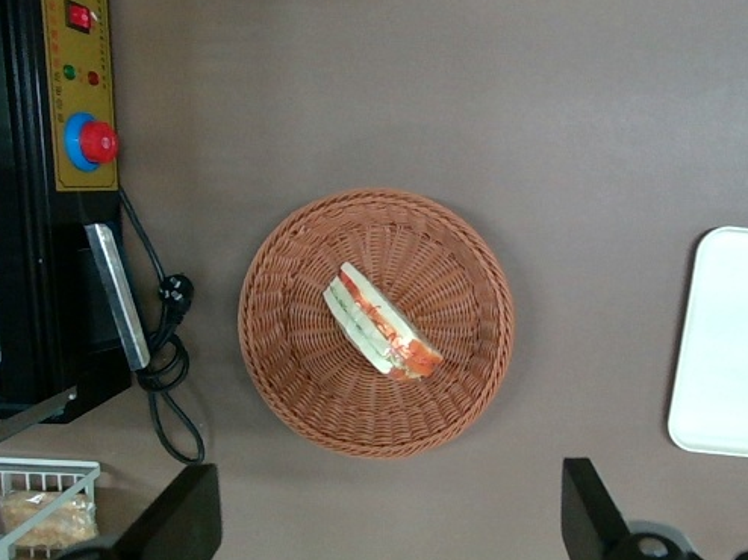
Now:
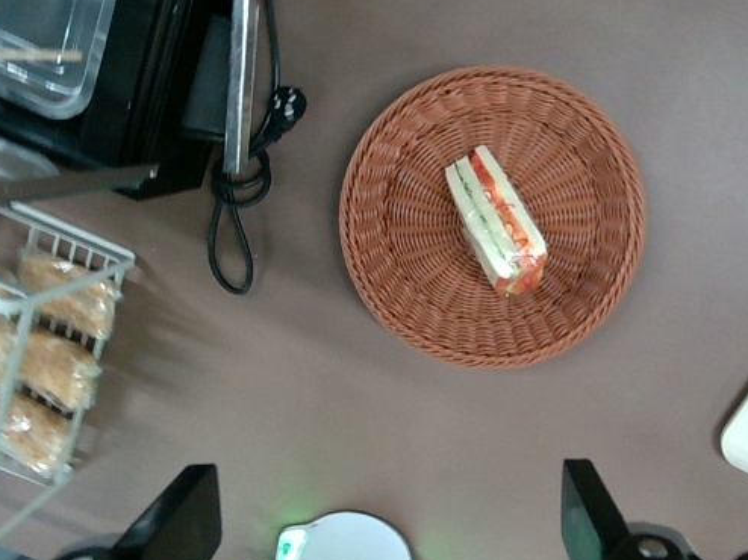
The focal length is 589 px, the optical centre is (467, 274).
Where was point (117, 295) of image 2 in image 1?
[90, 506]
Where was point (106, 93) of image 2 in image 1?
[10, 345]
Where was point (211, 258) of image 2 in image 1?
[163, 441]
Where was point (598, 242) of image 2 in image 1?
[479, 304]
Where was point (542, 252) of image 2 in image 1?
[412, 338]
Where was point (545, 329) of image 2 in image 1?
[464, 395]
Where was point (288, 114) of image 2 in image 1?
[178, 298]
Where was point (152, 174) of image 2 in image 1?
[71, 397]
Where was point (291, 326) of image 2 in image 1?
[254, 474]
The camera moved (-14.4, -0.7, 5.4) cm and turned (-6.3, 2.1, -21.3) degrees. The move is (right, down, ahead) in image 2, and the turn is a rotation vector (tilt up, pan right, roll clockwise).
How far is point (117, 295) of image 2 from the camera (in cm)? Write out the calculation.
Match in image 1: (90, 506)
Lens distortion: small
Without the rotation = (90, 506) rotated by (6.3, -2.1, 21.3) degrees = (21, 286)
Parallax in x = 21 - 117 = -96 px
Pixels from centre = 21 - 467 = -446 px
Depth = (focal length × move right - pixels from centre × move ahead) / parallax = (589 × (-14.4) - (-446) × 5.4) / (-96) = (-8481.6 - (-2408.4)) / (-96) = -6073.2 / (-96) = 63.3 cm
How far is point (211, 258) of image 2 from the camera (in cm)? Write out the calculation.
Match in image 1: (163, 441)
Lens distortion: small
Without the rotation = (163, 441) rotated by (6.3, -2.1, 21.3) degrees = (111, 252)
Parallax in x = 111 - 211 = -100 px
Pixels from centre = 111 - 467 = -356 px
Depth = (focal length × move right - pixels from centre × move ahead) / parallax = (589 × (-14.4) - (-356) × 5.4) / (-100) = (-8481.6 - (-1922.4)) / (-100) = -6559.2 / (-100) = 65.6 cm
